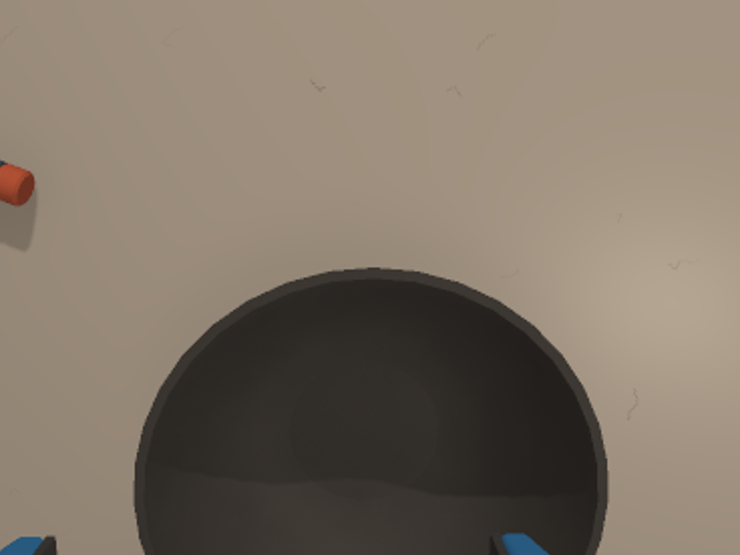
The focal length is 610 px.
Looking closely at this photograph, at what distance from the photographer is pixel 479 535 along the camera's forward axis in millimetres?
220

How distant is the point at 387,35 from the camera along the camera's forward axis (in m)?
0.207

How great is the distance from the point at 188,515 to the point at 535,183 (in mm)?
162

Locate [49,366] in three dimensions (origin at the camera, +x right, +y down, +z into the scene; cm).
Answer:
(-11.8, 3.3, 22.1)

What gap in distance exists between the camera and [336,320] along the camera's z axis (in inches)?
8.30

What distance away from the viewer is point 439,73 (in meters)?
0.210

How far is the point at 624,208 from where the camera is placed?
222mm

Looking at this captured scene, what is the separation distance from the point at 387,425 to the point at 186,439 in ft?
0.238

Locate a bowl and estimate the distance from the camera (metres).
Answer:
(371, 449), 0.228 metres

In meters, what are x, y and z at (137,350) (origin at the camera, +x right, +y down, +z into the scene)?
(-0.085, 0.027, 0.221)

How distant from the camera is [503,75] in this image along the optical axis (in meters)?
0.211

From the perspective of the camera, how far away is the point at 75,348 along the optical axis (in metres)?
0.220

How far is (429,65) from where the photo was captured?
0.687 feet
